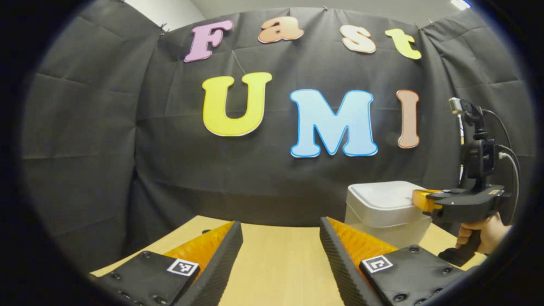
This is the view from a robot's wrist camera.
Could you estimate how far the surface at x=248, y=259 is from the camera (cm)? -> 49.0 cm.
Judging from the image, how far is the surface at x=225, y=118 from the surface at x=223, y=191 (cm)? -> 39.5 cm.
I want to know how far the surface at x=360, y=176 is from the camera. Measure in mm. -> 725 mm.
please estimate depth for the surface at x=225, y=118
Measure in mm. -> 774 mm.
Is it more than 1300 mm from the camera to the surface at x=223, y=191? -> No.
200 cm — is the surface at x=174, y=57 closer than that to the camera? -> Yes.
